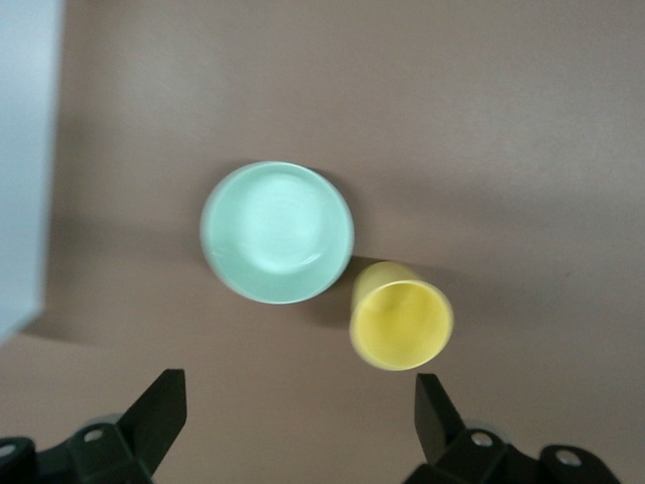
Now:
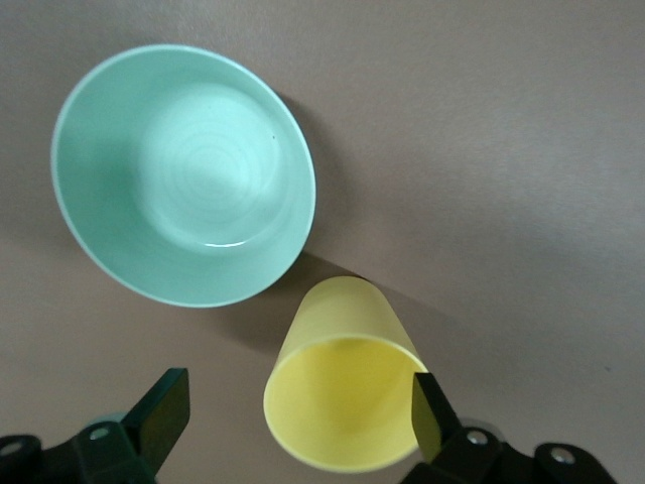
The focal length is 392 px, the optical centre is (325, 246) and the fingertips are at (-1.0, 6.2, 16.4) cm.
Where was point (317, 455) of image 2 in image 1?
[395, 362]
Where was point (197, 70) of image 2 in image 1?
[263, 171]
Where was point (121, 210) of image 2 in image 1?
[240, 261]
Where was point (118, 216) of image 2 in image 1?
[239, 265]
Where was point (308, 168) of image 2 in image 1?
[338, 204]
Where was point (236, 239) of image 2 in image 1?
[305, 259]
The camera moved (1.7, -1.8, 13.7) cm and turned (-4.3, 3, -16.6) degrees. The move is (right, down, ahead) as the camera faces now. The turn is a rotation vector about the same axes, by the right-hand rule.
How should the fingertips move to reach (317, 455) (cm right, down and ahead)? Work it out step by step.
Match in image 1: (395, 362)
Lens distortion: small
Corrected for the turn = (395, 362) rotated by (4.3, -3, 16.6) degrees = (342, 342)
Shift in y = 342 - 455 = -113 px
Pixels from centre = 342 - 246 = 96 px
Depth = (focal length * move down - pixels from centre * move ahead) / shift = (392 * (-1.8) - 96 * 13.7) / (-113) = (-705.6 - 1315.2) / (-113) = -2020.8 / (-113) = 17.9 cm
Right of the camera = (x - centre x) * depth / focal length = (317 - 325) * 17.9 / 392 = -0.4 cm
Down from the camera = (y - centre y) * depth / focal length = (455 - 246) * 17.9 / 392 = 9.5 cm
Offset = (right, down, depth) - fingertips = (-0.4, 9.5, 17.9) - (-1.0, 6.2, 16.4) = (0.6, 3.3, 1.5) cm
Is that point where the fingertips would close? no
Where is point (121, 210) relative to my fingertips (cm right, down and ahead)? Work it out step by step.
Match in image 1: (240, 261)
Lens distortion: small
Corrected for the turn = (240, 261) rotated by (4.3, -3, 16.6) degrees = (222, 204)
Shift in x = 222 - 121 = 101 px
Pixels from centre = 222 - 325 = -103 px
Depth = (focal length * move right - pixels from centre * move ahead) / shift = (392 * 1.7 - (-103) * 13.7) / 101 = (666.4 - (-1411.1)) / 101 = 2077.5 / 101 = 20.6 cm
Right of the camera = (x - centre x) * depth / focal length = (121 - 325) * 20.6 / 392 = -10.7 cm
Down from the camera = (y - centre y) * depth / focal length = (210 - 246) * 20.6 / 392 = -1.9 cm
Offset = (right, down, depth) - fingertips = (-10.7, -1.9, 20.6) - (-1.0, 6.2, 16.4) = (-9.7, -8.1, 4.2) cm
Is that point where the fingertips would close? no
